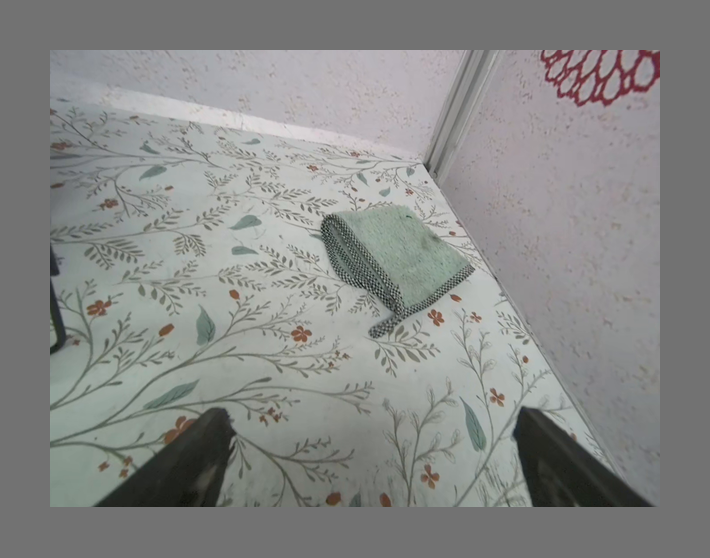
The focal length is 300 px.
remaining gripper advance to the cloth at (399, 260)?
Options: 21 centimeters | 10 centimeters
21 centimeters

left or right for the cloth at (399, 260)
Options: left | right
right

